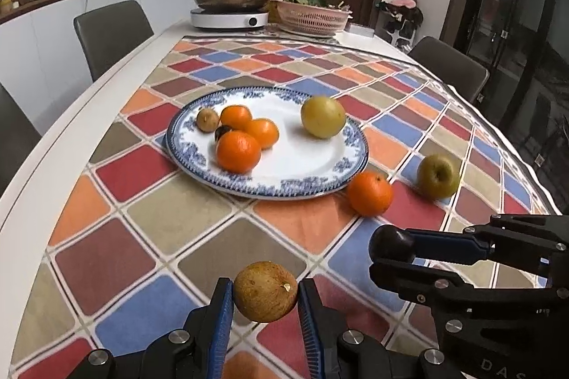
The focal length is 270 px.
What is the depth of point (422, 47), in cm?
73.7
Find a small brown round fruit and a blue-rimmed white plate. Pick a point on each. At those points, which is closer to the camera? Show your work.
Small brown round fruit: pixel (266, 291), depth ≈ 10.2 cm
Blue-rimmed white plate: pixel (313, 167), depth ≈ 26.0 cm
Depths: 10.2 < 26.0
Closer: small brown round fruit
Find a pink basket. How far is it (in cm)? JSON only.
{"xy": [313, 17], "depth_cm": 61.8}
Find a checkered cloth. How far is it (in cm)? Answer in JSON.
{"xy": [125, 253], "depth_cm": 18.5}
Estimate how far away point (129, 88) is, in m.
0.373
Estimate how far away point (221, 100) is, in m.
0.325
